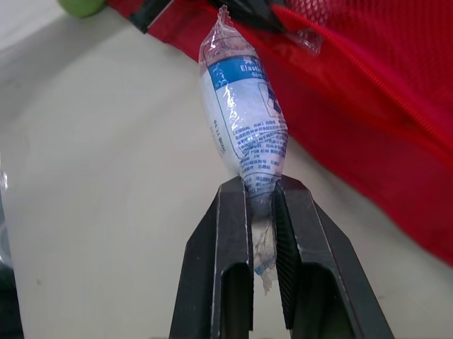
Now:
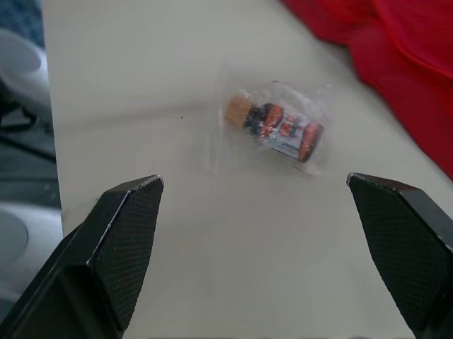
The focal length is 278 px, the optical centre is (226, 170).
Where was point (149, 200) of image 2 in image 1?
on the gripper
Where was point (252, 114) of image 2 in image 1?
out of view
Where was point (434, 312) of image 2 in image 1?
on the gripper
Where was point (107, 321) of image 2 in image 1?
on the gripper
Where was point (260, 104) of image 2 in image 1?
out of view
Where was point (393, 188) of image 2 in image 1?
on the gripper
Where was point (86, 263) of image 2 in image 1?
on the gripper
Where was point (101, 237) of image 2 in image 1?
on the gripper
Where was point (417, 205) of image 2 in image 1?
on the gripper
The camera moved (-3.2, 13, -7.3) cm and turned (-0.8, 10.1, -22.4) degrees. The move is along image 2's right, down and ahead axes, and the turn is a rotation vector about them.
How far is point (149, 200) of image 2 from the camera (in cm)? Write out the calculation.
In image 1: it moves with the camera, so can't triangulate
Depth ≈ 8.7 cm
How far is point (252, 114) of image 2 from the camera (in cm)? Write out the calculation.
In image 1: out of view, so can't triangulate
Depth ≈ 17.8 cm
